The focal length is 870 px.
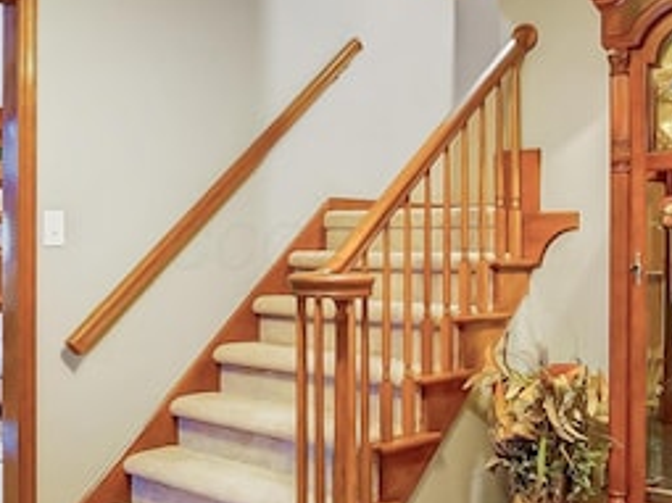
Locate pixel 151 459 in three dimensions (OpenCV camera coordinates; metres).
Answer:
(-0.70, 0.79, 3.31)

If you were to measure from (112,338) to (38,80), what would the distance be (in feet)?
3.24

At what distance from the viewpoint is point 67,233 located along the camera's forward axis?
125 inches

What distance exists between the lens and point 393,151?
4.80m

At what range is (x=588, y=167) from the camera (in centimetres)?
326

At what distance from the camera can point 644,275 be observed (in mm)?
2852

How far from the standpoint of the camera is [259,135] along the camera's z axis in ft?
12.9

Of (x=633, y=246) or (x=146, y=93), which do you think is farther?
(x=146, y=93)

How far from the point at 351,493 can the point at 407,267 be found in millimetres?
800

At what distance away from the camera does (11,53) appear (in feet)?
10.1

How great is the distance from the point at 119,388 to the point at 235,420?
1.59ft

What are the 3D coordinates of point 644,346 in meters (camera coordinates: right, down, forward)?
(1.01, 0.31, 2.85)

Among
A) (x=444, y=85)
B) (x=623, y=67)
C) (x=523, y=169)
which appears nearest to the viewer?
(x=623, y=67)

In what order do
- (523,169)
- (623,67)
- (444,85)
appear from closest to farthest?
(623,67)
(523,169)
(444,85)

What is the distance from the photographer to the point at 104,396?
330 cm

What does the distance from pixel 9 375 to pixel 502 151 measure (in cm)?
201

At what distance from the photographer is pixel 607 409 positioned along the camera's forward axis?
2.95m

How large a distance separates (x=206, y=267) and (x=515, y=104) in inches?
56.4

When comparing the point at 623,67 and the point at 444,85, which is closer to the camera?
the point at 623,67

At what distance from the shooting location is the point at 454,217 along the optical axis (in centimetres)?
391

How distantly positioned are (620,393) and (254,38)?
2175mm

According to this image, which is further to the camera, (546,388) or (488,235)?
(488,235)

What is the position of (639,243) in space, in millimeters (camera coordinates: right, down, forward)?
(993, -27, 2853)
